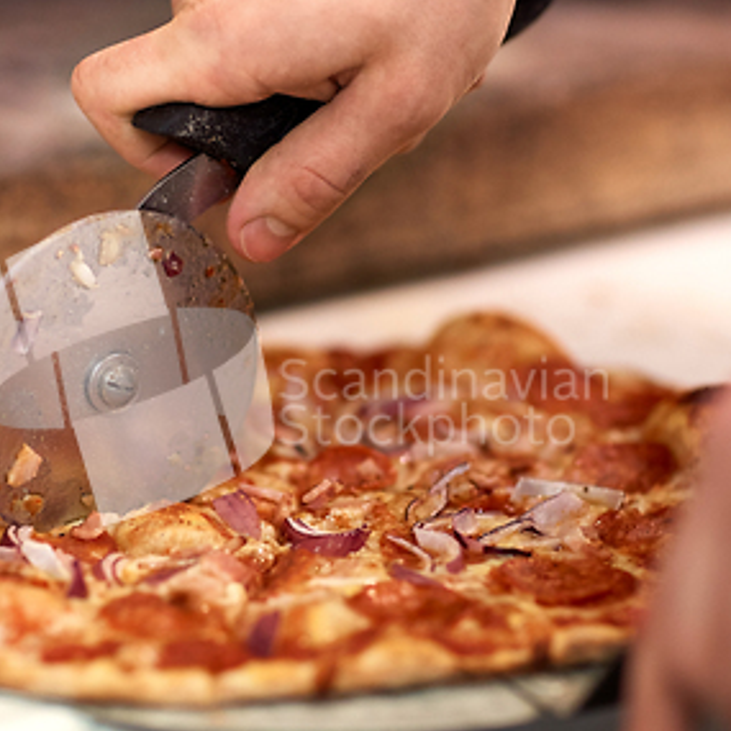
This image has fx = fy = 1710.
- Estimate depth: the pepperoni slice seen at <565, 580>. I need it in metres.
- It's 0.530 metres away.
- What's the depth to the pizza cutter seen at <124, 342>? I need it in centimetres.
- Roughly 55.7 centimetres.
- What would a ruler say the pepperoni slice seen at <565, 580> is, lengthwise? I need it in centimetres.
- 4.5 centimetres.
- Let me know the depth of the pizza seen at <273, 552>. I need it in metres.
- I'd estimate 0.557 metres.
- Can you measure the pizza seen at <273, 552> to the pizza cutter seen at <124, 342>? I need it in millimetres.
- About 84 millimetres.
